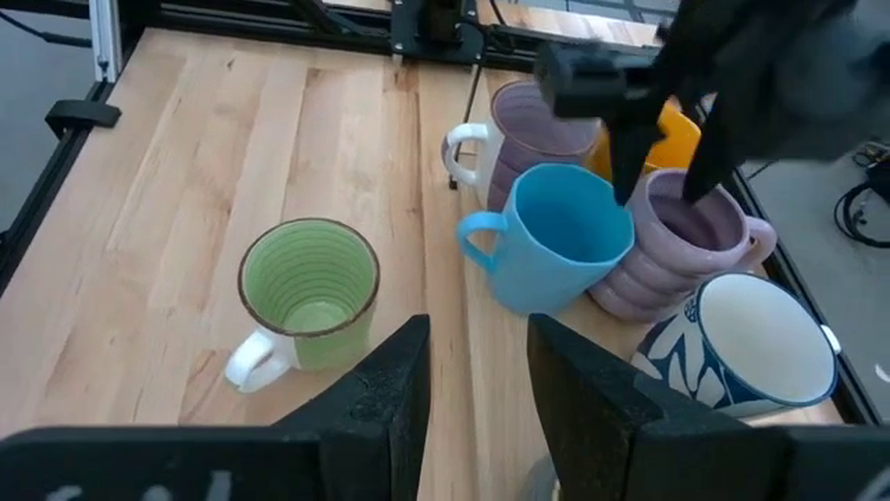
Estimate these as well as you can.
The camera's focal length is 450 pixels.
Of the white patterned mug at (740, 350) and the orange mug at (672, 152), the one closer to the gripper's fingertips is the white patterned mug.
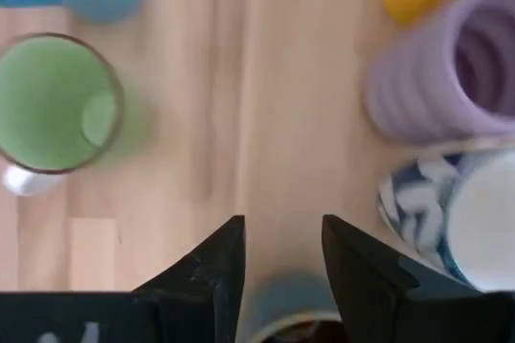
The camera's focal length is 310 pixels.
Of the bright blue mug at (109, 14) and the green mug at (51, 101), the one closer to the gripper's fingertips is the green mug.
